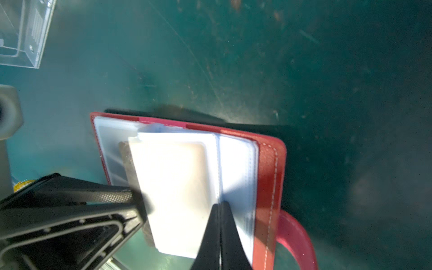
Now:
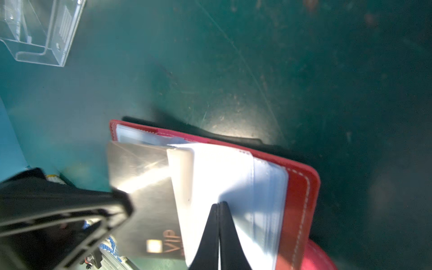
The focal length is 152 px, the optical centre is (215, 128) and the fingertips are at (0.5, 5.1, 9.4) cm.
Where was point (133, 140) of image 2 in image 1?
[113, 129]
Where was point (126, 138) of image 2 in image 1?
[105, 128]
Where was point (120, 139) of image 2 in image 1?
[99, 129]
